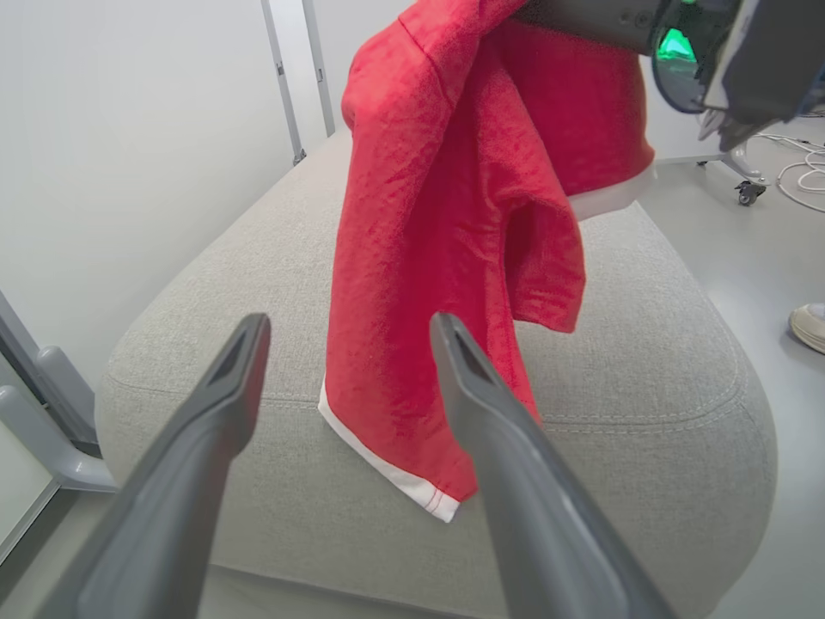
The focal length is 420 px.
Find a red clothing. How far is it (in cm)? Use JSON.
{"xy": [494, 104], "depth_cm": 16.8}
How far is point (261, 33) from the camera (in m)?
1.229
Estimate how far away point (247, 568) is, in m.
0.412
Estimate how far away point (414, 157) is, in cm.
16.8
